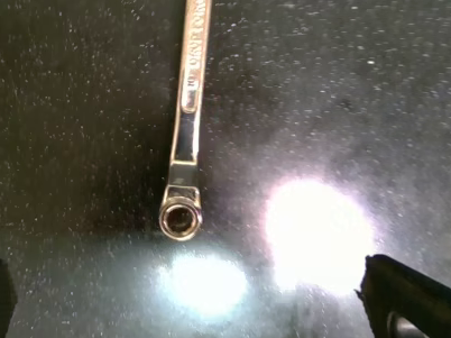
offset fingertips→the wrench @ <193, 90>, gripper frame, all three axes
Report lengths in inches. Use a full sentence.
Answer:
To land the fingertips on the wrench @ <193, 90>, translate the gripper 0 in right, 1 in up and 4 in forward.
